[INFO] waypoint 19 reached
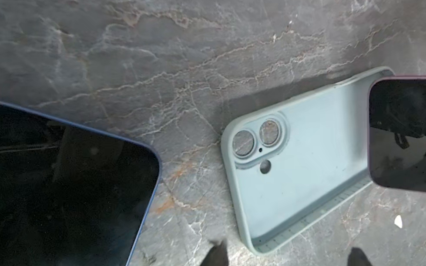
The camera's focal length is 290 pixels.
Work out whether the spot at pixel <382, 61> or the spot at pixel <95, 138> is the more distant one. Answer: spot at pixel <382, 61>
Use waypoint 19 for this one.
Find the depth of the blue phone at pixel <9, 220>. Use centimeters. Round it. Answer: 13
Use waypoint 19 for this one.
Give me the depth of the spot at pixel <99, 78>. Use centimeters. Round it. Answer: 14
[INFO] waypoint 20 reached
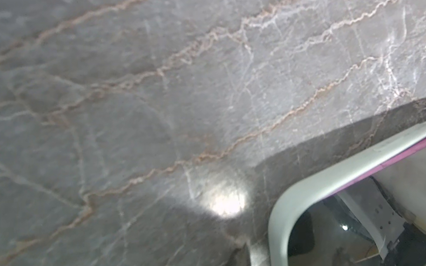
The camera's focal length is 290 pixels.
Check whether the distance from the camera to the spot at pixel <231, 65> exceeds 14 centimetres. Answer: No
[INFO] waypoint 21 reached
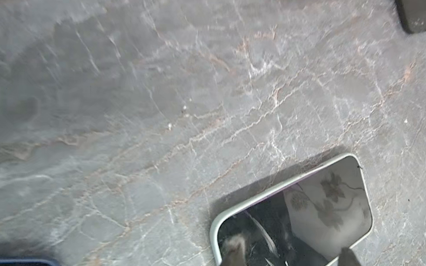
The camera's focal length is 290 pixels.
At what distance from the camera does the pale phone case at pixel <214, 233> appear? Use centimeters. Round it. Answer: 22
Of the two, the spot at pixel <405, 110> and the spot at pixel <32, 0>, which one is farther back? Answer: spot at pixel <405, 110>
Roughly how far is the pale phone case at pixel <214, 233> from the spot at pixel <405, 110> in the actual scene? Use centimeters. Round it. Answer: 25
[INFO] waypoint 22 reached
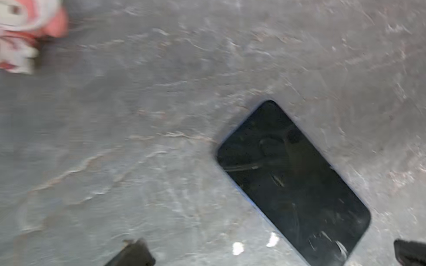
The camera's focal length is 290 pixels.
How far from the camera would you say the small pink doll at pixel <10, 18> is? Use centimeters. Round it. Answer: 22
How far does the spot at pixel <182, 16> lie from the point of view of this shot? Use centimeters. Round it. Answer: 26
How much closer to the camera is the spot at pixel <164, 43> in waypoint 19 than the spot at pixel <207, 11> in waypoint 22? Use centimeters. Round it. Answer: 12
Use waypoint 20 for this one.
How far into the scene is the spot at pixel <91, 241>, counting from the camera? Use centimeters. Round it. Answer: 9
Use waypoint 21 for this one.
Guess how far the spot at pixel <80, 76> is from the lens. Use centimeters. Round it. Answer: 20
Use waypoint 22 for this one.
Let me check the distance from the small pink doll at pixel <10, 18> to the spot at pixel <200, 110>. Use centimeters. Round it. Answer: 13
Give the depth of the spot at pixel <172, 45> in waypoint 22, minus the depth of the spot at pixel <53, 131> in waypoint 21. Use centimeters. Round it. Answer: 6
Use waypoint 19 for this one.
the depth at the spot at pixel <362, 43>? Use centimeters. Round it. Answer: 19
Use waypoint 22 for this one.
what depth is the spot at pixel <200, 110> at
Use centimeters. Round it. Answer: 26
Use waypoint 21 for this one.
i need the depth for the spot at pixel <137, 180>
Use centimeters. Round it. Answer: 21
